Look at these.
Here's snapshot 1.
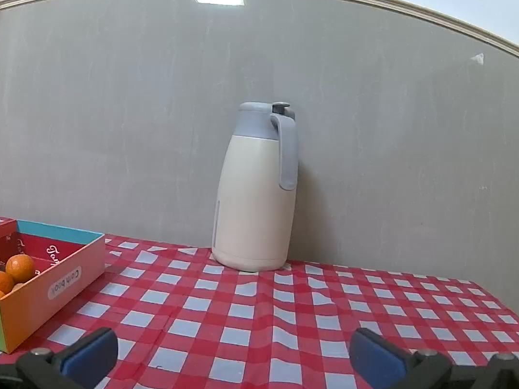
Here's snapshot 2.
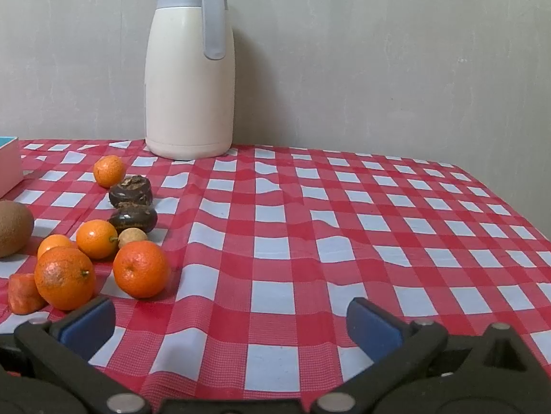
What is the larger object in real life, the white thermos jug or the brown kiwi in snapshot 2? the white thermos jug
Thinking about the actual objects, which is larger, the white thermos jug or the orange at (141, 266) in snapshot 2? the white thermos jug
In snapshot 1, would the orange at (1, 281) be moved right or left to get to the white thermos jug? right
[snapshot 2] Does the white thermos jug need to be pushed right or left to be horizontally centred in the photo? right
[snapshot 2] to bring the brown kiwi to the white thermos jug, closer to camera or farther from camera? farther
